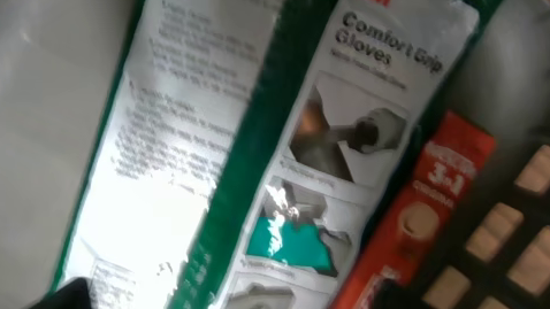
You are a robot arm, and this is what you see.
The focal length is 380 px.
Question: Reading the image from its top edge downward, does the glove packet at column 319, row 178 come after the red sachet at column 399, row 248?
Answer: no

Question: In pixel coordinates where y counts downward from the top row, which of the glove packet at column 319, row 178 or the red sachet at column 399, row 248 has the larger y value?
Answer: the red sachet

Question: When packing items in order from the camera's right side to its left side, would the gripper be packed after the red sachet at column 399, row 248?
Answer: yes

